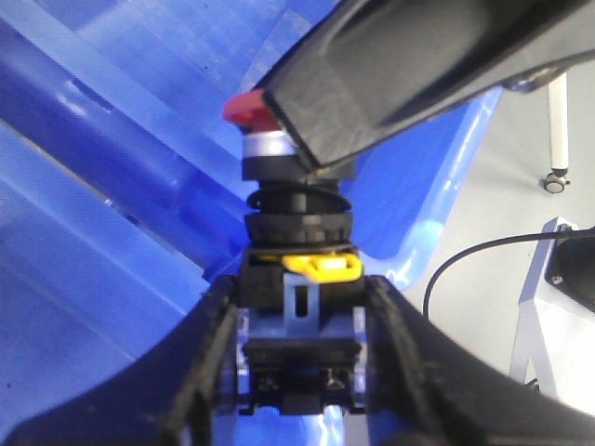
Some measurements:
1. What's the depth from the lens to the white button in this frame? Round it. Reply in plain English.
I don't see a white button.
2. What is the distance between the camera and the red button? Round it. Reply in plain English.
Approximately 4 inches.
